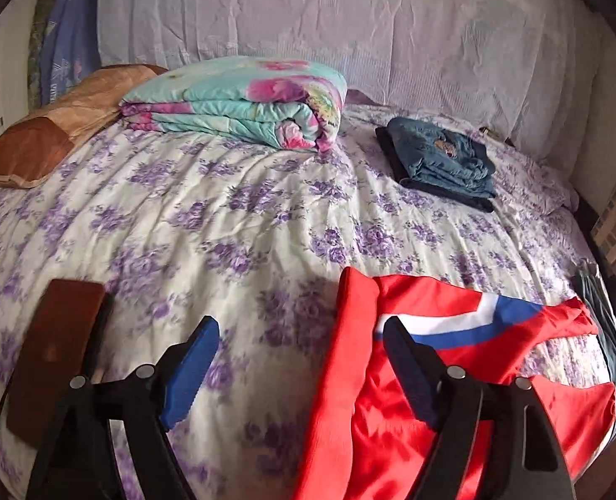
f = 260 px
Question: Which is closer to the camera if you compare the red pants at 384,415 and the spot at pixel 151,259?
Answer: the red pants at 384,415

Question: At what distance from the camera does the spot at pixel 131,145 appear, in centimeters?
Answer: roughly 33.0 centimeters

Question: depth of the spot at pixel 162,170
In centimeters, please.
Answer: roughly 30.0 centimeters

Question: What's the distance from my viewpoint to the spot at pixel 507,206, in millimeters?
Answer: roughly 515 millimeters

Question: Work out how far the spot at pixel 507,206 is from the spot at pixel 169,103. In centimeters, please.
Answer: roughly 80.5 centimeters

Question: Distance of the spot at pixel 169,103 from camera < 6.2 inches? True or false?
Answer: false

